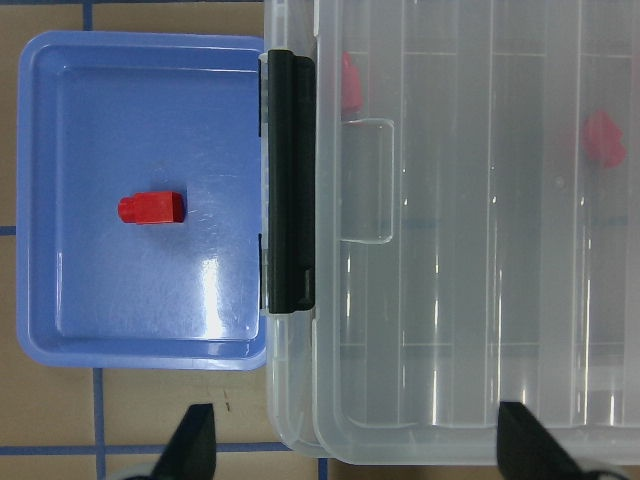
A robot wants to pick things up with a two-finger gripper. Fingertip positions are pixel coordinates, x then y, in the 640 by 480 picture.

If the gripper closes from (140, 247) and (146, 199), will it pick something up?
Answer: No

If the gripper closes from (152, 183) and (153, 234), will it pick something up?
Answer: Yes

